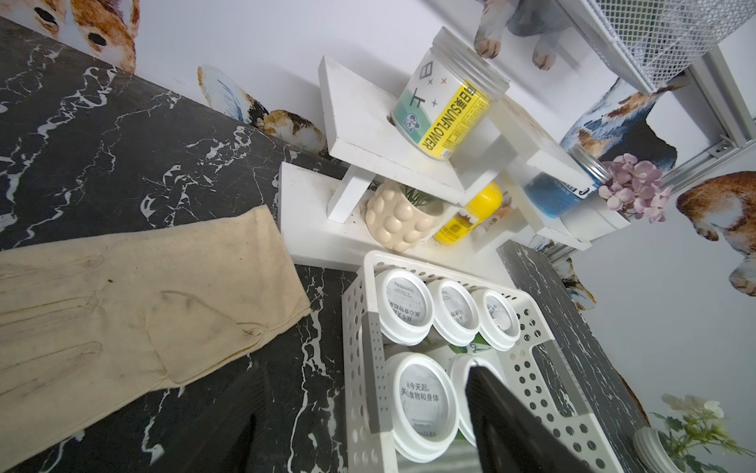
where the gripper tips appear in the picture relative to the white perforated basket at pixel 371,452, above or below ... Above
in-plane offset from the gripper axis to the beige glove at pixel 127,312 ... 7.0 inches left / 1.9 inches down
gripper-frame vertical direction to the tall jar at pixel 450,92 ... Up
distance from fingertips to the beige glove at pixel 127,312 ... 8.0 inches
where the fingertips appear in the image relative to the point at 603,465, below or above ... Above
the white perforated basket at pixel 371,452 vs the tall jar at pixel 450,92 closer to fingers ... The white perforated basket
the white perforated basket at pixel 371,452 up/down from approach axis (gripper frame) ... 5.2 inches down
